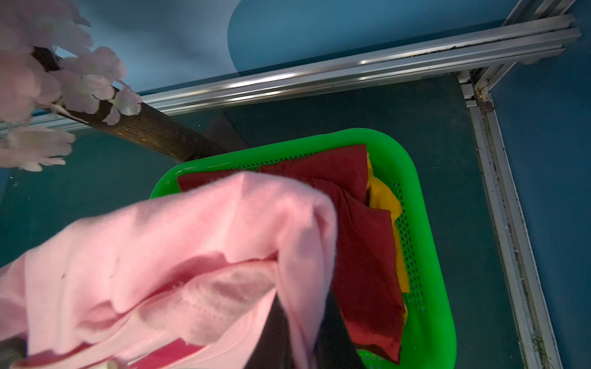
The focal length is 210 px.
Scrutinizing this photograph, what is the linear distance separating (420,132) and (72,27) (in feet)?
1.397

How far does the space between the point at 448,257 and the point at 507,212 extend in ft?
0.340

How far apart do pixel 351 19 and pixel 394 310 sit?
1.150 feet

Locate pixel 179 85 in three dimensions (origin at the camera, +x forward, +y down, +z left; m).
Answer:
(0.422, -0.177, 0.234)

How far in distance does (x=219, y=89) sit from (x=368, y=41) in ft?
0.879

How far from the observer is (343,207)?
248 mm

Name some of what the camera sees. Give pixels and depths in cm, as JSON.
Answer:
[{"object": "dark red t-shirt", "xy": [368, 255], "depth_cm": 23.8}, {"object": "tree trunk", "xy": [153, 128], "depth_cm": 26.5}]

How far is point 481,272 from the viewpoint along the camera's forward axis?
0.902 feet

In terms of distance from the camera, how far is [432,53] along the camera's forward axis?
29.8 cm

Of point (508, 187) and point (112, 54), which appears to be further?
point (508, 187)

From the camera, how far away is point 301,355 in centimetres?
6.1

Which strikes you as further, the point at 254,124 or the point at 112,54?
the point at 254,124

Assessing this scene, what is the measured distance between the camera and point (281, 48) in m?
0.336

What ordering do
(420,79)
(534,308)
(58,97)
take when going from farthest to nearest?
(420,79)
(534,308)
(58,97)

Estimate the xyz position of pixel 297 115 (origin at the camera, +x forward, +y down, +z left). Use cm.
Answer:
(40.4, -11.7, -0.6)

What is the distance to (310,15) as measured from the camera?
287mm

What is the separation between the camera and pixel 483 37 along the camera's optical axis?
26.5 cm

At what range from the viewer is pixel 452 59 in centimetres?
29.1
